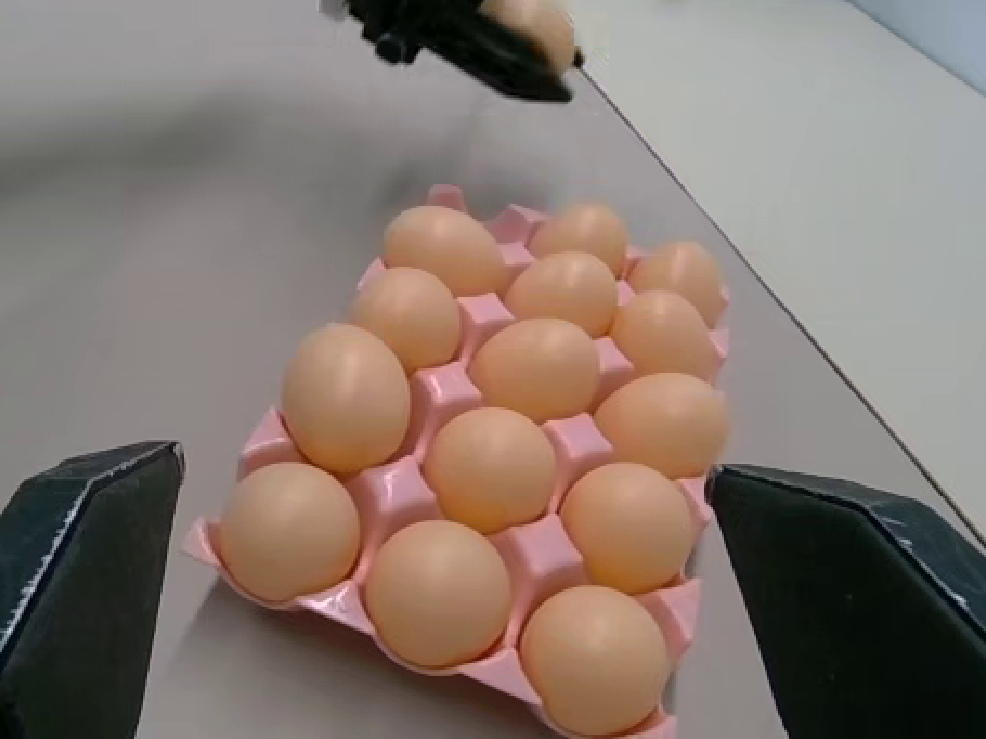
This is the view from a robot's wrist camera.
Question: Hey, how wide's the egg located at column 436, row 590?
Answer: 3.8 cm

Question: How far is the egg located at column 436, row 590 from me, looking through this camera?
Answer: 22.0 cm

